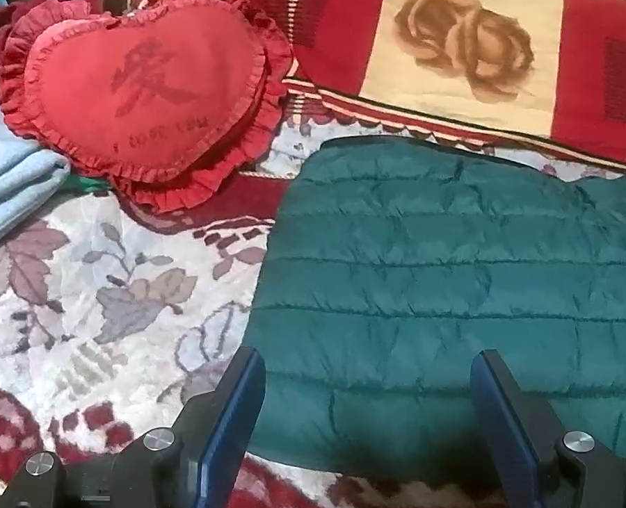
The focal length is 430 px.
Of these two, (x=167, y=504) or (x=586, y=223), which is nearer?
(x=167, y=504)

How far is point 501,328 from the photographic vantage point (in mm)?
209

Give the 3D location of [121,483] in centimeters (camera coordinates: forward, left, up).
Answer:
(6.8, 3.8, -4.3)

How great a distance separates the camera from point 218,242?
1.712 ft

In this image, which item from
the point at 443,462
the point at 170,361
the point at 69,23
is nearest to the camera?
the point at 443,462

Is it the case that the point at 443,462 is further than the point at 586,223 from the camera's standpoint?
No

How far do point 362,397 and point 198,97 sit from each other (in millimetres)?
488

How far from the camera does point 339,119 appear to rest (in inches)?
23.06

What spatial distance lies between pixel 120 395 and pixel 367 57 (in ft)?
1.71

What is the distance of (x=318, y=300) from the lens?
0.26 m

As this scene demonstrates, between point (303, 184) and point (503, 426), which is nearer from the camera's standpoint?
point (503, 426)

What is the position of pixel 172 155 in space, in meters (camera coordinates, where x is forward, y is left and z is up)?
(0.552, 0.193, 0.133)

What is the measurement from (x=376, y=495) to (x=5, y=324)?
15.79 inches

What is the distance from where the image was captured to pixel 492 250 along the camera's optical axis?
24.3cm

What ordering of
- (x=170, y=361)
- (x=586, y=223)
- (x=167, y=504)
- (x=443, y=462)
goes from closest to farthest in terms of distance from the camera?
(x=167, y=504), (x=443, y=462), (x=586, y=223), (x=170, y=361)

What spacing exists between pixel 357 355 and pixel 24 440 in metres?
0.33

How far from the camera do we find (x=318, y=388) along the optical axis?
222 millimetres

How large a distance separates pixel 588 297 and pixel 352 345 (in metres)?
0.14

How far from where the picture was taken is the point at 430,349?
0.21m

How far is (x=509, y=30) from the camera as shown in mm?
499

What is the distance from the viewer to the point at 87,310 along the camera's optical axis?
1.441 feet

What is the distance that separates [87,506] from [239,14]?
0.69m

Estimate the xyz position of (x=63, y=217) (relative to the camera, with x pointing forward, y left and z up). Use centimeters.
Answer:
(49.0, 32.6, 4.7)
